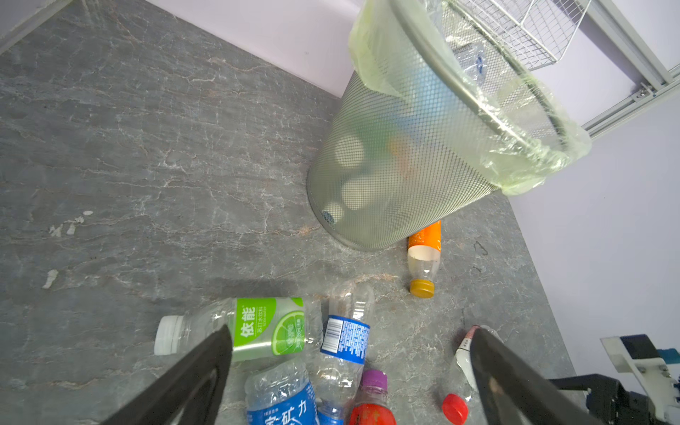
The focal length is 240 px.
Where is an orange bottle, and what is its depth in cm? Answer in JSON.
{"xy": [423, 254], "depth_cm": 42.7}
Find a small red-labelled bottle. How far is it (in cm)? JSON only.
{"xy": [372, 412], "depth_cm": 27.7}
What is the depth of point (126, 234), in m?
0.28
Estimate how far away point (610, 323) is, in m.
0.55
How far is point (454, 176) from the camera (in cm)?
24.2
